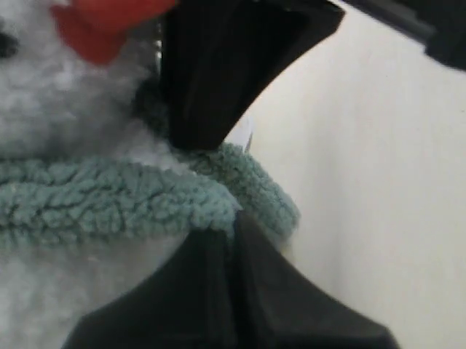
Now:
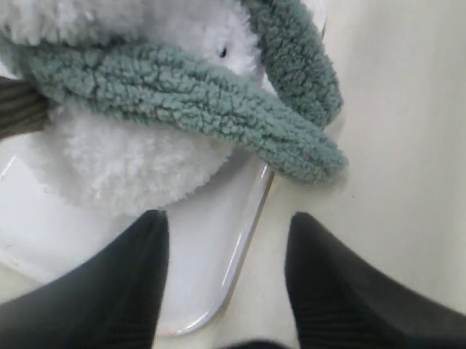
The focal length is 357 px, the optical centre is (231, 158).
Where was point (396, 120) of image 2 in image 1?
[342, 268]
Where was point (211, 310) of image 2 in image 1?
out of view
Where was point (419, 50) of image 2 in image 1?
[356, 188]
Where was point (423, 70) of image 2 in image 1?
[363, 210]
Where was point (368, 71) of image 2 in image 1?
[307, 208]
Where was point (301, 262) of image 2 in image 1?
on the gripper
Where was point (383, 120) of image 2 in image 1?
[328, 268]
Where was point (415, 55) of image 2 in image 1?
[353, 193]
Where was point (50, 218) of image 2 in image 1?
out of view
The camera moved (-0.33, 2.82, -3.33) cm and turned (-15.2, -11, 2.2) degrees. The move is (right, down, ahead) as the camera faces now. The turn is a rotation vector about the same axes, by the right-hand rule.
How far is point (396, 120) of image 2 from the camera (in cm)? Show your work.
Same point in image 1: (342, 268)
Lens distortion: small
Without the rotation = (342, 268) rotated by (15.2, 11, -2.2) degrees = (419, 169)
Shift in y = 169 − 120 = 49 px
Pixels from centre = 169 − 158 = 11 px
Depth = (focal length × move down − pixels from centre × move ahead) ÷ shift = (357 × 2.82 − 11 × (-3.33)) ÷ 49 = (1006.74 − (-36.63)) ÷ 49 = 1043.37 ÷ 49 = 21.3 cm
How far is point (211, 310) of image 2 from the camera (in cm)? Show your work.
Same point in image 1: out of view, so can't triangulate
Depth ≈ 18.6 cm
